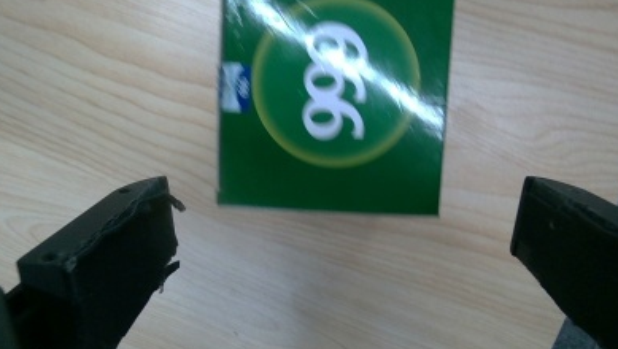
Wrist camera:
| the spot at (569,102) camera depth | 7.1 inches |
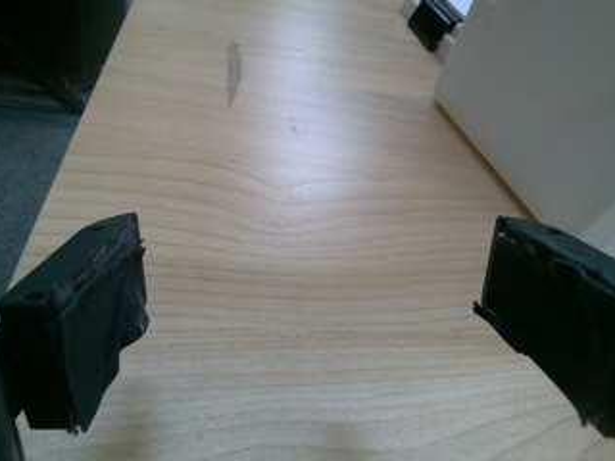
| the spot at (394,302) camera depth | 6.2 inches |
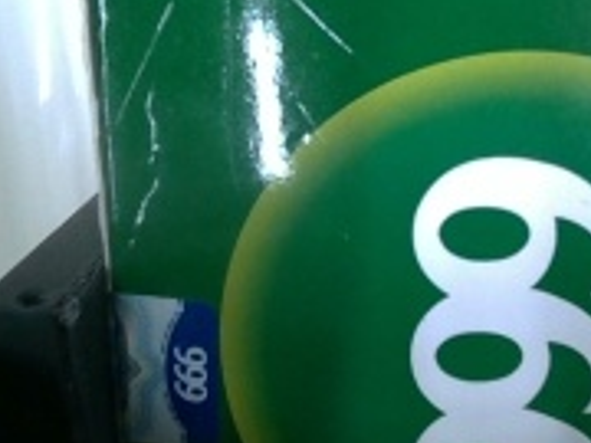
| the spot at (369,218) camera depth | 2.7 inches |
